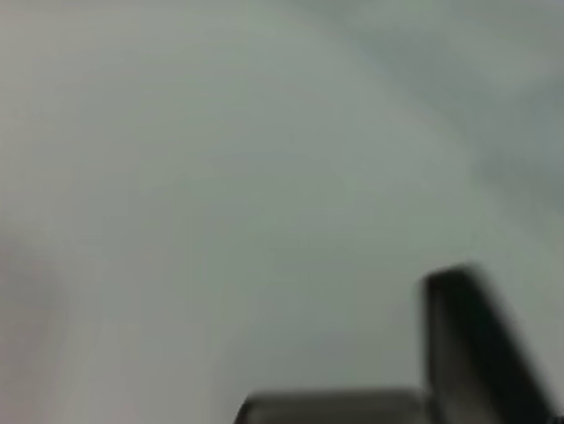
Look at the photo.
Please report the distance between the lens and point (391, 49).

47.9 centimetres.

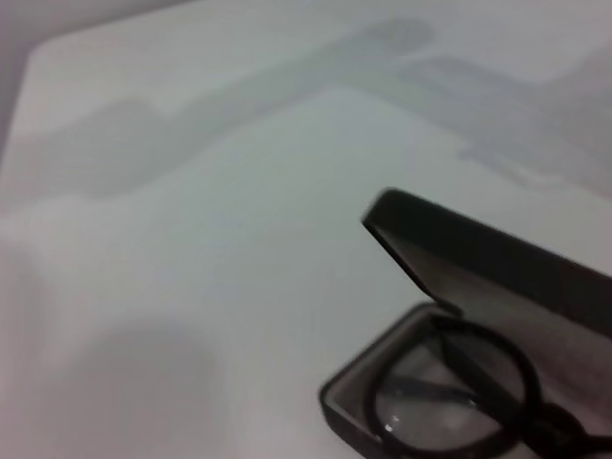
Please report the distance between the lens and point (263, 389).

29.9 centimetres.

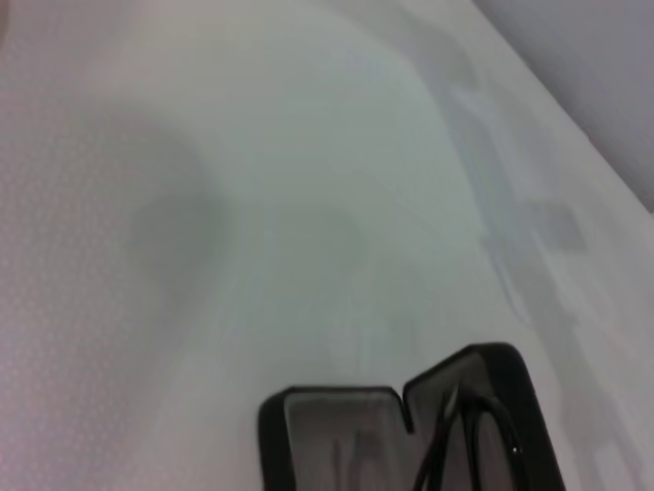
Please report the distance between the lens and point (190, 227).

21.6 centimetres.

